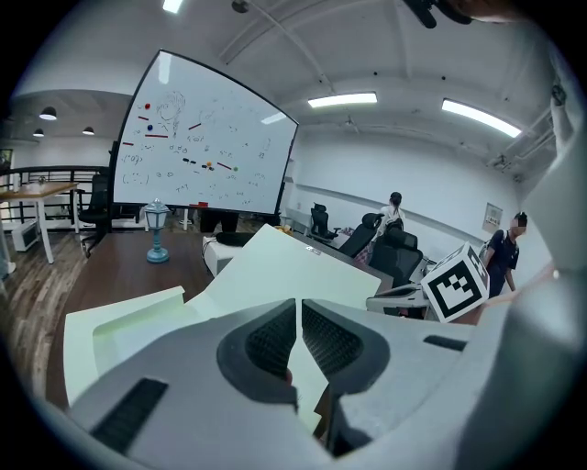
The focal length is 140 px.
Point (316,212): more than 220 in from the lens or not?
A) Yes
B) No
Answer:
B
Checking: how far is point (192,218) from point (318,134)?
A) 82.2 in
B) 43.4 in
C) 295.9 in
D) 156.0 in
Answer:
D
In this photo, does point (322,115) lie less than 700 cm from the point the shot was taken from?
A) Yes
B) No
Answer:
A
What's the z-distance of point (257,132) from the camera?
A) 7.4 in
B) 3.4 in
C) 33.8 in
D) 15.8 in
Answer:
C
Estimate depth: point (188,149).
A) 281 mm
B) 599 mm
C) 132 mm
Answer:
B
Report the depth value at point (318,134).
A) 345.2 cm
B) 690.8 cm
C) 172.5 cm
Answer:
A
